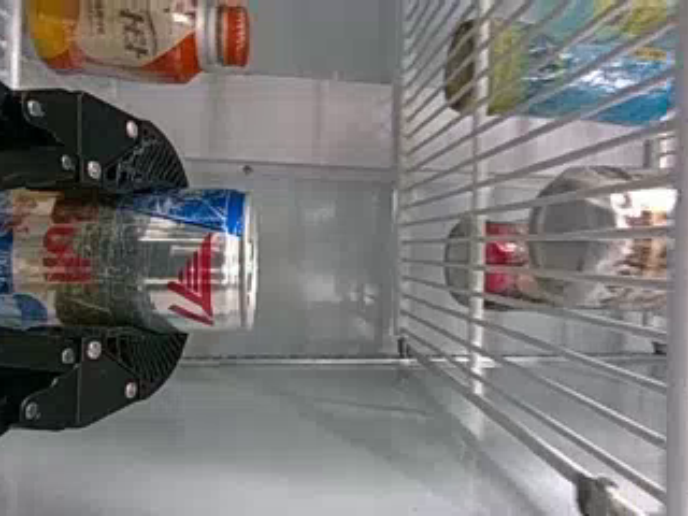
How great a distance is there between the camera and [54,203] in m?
0.155

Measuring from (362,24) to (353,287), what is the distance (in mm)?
262

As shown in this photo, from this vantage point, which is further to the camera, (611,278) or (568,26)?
(568,26)

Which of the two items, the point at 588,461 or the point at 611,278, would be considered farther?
the point at 588,461

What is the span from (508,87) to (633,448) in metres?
0.216

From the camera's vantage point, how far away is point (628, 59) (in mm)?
311

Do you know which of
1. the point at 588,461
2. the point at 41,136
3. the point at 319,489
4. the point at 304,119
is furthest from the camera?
the point at 304,119

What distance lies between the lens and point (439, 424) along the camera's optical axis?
295 mm

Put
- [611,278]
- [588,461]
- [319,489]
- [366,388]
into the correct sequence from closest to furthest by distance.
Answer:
[611,278], [319,489], [588,461], [366,388]

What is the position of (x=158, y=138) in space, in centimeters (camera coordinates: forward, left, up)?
(16.3, 6.6, 4.2)

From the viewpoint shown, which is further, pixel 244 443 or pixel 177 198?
pixel 244 443

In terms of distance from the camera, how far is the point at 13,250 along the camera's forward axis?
149mm

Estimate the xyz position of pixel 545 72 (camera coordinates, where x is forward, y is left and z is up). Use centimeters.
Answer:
(30.6, -13.2, 12.2)

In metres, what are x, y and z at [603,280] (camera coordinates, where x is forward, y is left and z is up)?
(0.180, -0.100, -0.009)

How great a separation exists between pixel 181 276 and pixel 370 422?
185mm

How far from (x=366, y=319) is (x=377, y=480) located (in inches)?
9.88

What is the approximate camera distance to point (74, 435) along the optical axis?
10.27 inches

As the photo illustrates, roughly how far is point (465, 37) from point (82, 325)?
28.4 cm

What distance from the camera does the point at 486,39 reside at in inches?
11.56

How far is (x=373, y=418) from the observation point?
304mm

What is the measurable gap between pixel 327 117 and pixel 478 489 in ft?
1.158

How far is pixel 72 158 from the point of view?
125 mm

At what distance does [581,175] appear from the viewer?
0.206 m
